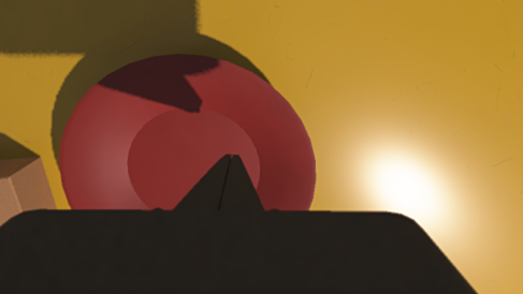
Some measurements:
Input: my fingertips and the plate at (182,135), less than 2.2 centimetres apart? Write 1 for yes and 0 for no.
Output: 0
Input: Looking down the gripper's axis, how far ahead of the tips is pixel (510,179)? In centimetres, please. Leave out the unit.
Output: 3.9
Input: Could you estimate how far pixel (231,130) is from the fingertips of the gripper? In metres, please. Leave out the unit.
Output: 0.033
